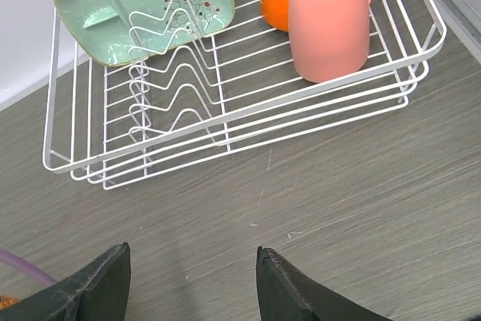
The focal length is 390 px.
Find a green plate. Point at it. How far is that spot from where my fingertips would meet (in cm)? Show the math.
Where the fingertips would meet: at (190, 256), depth ≈ 14.9 cm
Green plate: at (126, 15), depth ≈ 52.0 cm
Forward = object depth − fingertip depth = 52.0 − 14.9 = 37.1 cm
Right of the fingertips ≈ -9.2 cm
Down from the fingertips ≈ -27.7 cm
Distance = √(forward² + right² + down²) = √(37.1² + (-9.2)² + (-27.7)²) = 47.2 cm
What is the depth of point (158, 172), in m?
0.505
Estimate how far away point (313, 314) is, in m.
0.083
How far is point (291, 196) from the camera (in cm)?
43.3
